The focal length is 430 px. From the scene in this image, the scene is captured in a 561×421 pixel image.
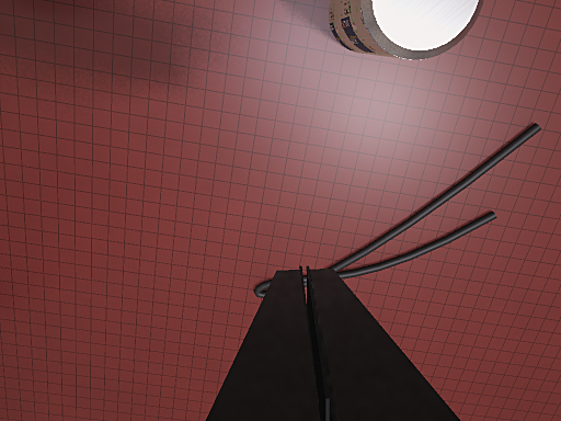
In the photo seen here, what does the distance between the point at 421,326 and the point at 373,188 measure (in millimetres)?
147

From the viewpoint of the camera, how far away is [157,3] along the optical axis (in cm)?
29.9

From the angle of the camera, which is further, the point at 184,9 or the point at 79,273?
the point at 79,273

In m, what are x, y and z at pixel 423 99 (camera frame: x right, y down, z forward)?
(0.109, -0.084, 0.324)

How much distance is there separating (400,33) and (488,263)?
264 millimetres

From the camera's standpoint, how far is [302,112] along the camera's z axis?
32.7 cm

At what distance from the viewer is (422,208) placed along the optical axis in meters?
0.354

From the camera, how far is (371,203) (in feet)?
1.164

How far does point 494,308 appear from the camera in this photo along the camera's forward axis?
1.290ft

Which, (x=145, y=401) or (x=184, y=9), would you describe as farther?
(x=145, y=401)

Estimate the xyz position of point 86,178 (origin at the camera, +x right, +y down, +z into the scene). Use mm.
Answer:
(-158, -26, 346)

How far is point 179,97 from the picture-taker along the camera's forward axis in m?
0.323

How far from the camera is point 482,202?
0.355m

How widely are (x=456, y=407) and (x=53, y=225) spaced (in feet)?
1.391

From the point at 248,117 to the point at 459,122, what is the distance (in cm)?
16.4

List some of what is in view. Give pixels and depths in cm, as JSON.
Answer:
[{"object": "can", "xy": [402, 25], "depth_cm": 18.2}]

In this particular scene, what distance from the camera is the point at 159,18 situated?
0.993 ft

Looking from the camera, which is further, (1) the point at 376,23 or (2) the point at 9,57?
(2) the point at 9,57
